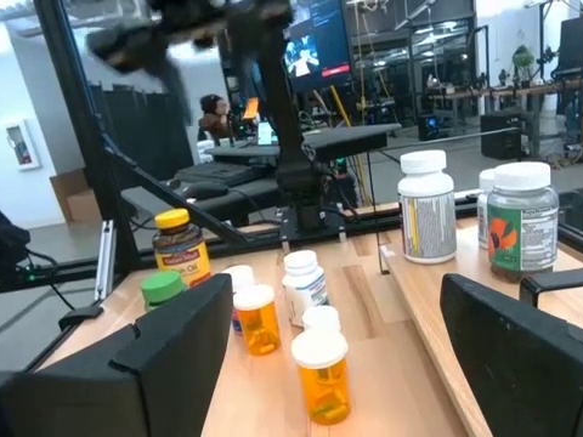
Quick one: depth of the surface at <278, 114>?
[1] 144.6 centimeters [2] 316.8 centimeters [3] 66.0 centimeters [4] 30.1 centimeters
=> [3]
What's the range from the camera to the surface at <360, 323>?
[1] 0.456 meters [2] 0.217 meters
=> [1]
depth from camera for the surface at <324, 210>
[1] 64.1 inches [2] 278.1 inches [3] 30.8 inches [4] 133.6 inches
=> [3]
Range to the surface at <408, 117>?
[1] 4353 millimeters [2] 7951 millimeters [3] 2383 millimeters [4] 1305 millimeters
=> [1]
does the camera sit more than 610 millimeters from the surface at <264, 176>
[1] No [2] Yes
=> [2]
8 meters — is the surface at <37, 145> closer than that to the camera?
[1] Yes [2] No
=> [1]
